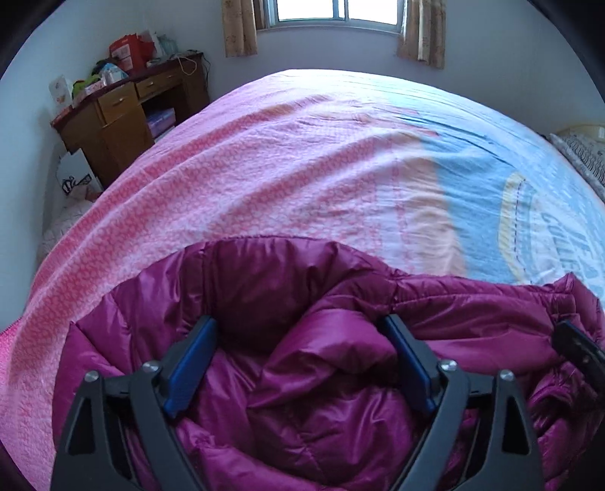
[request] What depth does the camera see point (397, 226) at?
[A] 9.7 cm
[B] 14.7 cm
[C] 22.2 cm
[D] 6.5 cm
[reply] [B]
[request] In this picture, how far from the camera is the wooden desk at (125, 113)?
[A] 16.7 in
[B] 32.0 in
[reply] [B]
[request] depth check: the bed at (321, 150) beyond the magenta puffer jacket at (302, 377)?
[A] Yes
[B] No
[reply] [A]
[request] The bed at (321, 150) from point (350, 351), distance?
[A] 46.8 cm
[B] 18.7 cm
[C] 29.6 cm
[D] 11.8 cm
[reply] [B]
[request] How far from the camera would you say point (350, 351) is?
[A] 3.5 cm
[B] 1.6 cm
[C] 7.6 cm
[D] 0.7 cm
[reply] [C]
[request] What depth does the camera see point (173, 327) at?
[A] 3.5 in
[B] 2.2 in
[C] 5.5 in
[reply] [A]
